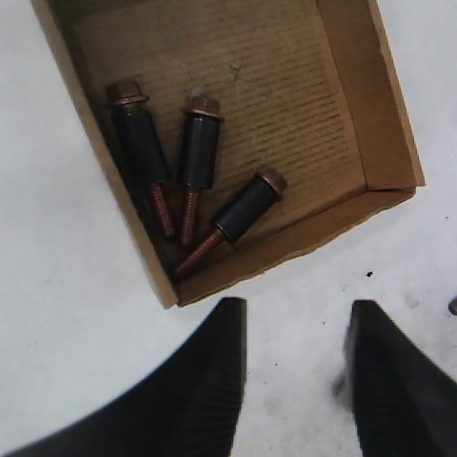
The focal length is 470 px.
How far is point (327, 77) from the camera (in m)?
0.283
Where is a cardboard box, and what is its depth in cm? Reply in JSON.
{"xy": [379, 114], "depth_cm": 26.8}
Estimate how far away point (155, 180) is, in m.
0.225
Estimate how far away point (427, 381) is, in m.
0.080
